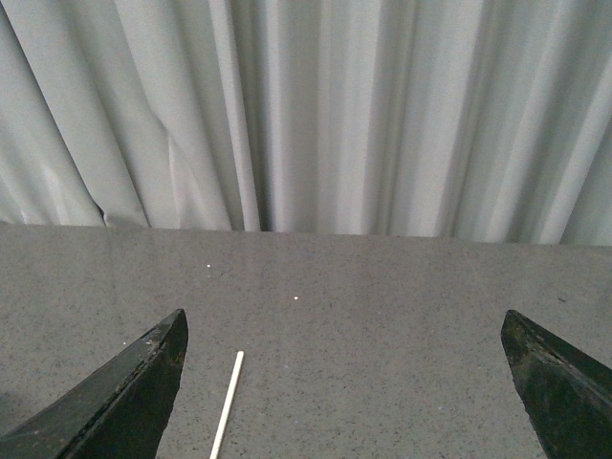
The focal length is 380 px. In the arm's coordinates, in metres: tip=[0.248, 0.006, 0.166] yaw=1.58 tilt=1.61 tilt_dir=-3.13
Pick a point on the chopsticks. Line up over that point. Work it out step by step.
Chopsticks: pixel (225, 415)
Where the gripper would land: below the image
Offset right in the image ≈ -0.097 m
Offset up in the image ≈ 0.173 m
Image right, in the arm's axes = (cos(yaw), sin(yaw)) = (cos(1.58), sin(1.58)) = (-0.009, 1.000)
Image up, in the arm's axes = (-sin(yaw), cos(yaw)) = (-1.000, -0.009)
Move = offset right * image right + offset up * image up = -0.097 * (-0.009, 1.000) + 0.173 * (-1.000, -0.009) = (-0.172, -0.099) m
Target = tip + move = (0.248, 0.006) + (-0.172, -0.099) = (0.076, -0.093) m
Distance to move = sqrt((-0.172)^2 + (-0.099)^2) = 0.198 m
Already lined up (within 0.02 m)? 0.198 >= 0.02, so no
